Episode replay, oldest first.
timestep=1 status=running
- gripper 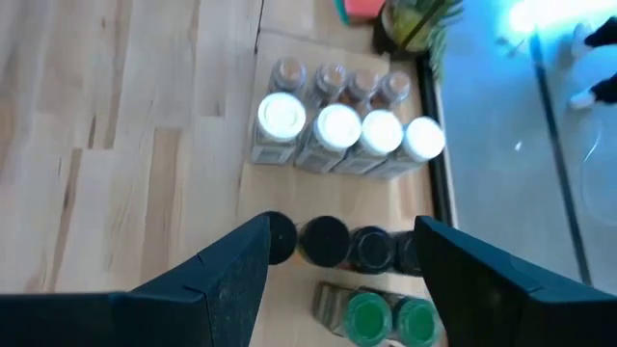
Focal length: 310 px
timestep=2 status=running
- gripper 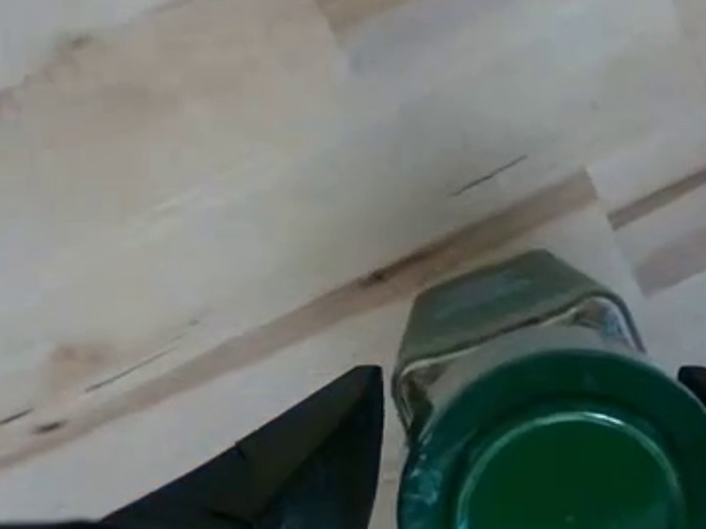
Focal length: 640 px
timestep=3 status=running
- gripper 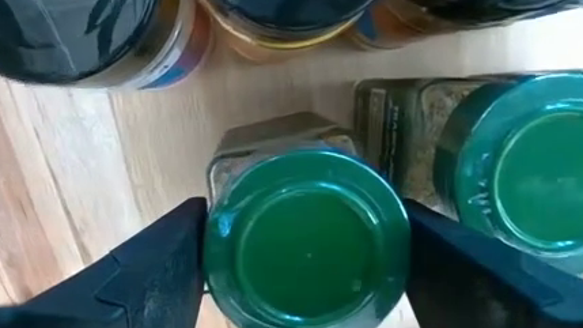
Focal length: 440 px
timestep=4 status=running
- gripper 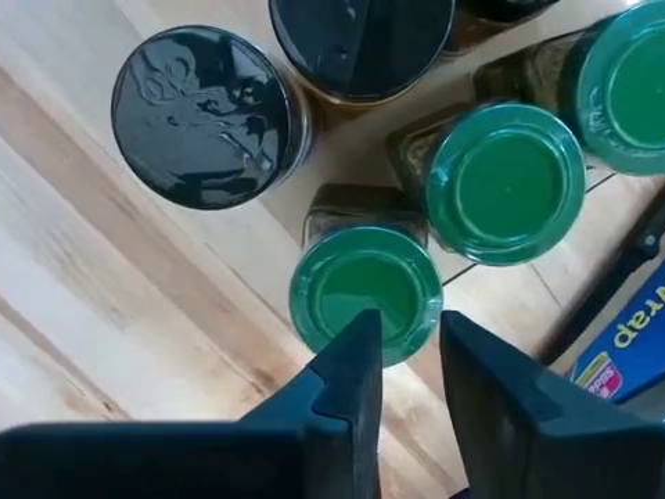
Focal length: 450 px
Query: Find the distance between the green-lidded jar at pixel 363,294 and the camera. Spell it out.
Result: thirteen centimetres
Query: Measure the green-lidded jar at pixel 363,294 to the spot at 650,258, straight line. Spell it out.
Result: twenty-four centimetres
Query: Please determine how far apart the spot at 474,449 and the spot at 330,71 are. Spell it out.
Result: nine centimetres
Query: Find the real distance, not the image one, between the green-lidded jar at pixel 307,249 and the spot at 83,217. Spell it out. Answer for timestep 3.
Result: nineteen centimetres
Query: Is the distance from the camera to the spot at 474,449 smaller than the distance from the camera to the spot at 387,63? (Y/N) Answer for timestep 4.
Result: Y
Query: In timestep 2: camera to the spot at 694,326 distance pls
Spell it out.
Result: seventeen centimetres
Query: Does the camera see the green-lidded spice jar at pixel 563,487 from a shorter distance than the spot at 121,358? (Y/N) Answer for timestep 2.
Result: Y
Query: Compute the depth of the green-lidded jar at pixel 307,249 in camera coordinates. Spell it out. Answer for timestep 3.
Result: nine centimetres
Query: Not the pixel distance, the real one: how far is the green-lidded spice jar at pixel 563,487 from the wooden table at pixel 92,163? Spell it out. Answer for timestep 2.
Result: sixteen centimetres
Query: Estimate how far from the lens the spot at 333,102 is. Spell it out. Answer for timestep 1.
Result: forty-one centimetres
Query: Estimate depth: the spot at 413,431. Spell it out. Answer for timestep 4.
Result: thirty-two centimetres
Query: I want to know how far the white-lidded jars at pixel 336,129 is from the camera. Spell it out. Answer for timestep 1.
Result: thirty centimetres
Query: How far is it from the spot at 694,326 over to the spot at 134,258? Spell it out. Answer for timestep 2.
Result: seventeen centimetres
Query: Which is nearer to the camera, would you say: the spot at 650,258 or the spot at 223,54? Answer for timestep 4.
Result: the spot at 223,54
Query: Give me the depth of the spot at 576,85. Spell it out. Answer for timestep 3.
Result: ten centimetres
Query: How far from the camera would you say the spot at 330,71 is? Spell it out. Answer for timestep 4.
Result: eleven centimetres
